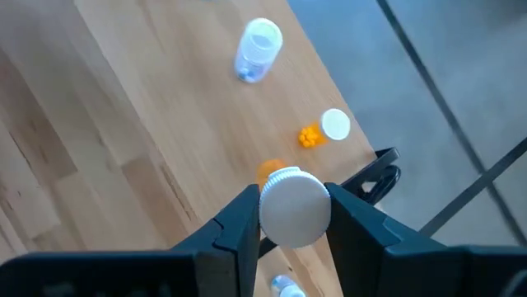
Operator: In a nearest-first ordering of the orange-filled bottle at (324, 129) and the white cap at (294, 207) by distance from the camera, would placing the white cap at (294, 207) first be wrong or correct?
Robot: correct
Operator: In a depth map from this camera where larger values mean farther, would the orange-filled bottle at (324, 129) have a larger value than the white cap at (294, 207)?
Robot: yes
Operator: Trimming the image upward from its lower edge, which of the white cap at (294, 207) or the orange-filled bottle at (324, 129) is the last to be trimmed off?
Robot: the orange-filled bottle
